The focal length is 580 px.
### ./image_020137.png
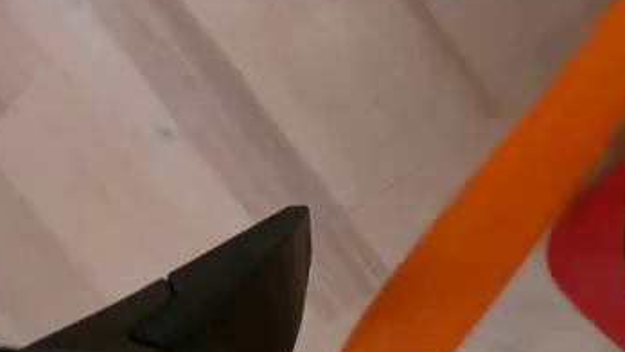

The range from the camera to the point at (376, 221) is 14.3cm.
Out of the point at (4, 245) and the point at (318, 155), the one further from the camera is the point at (4, 245).
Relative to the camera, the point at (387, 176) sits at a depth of 13.7cm.
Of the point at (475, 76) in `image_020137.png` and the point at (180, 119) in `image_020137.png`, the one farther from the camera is the point at (180, 119) in `image_020137.png`.
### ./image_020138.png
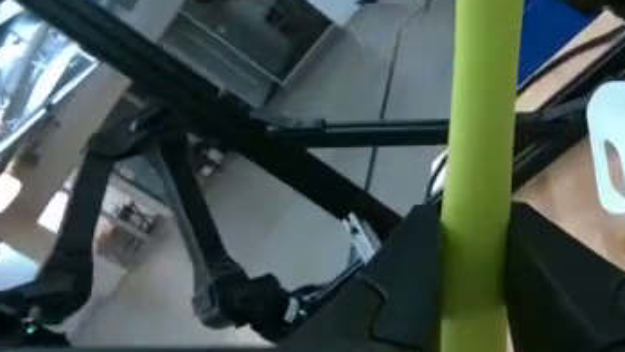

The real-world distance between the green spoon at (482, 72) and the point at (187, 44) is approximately 501.4cm.
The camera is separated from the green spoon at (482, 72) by 8.7cm.
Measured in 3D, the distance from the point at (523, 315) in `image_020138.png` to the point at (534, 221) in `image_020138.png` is 1.6cm.
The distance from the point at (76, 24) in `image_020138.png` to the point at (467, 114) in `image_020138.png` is 55.9cm.
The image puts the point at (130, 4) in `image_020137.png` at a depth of 14.9cm.
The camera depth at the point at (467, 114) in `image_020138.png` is 8.9cm.
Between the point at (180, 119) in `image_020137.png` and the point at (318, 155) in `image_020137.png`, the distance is 3.9cm.
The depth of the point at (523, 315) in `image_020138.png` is 8.5cm.
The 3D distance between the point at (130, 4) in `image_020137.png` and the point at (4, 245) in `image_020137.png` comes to 10.6cm.
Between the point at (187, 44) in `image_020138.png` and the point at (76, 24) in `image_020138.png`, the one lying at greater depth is the point at (187, 44) in `image_020138.png`.
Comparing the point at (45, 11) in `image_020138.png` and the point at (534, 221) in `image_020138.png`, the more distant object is the point at (45, 11) in `image_020138.png`.
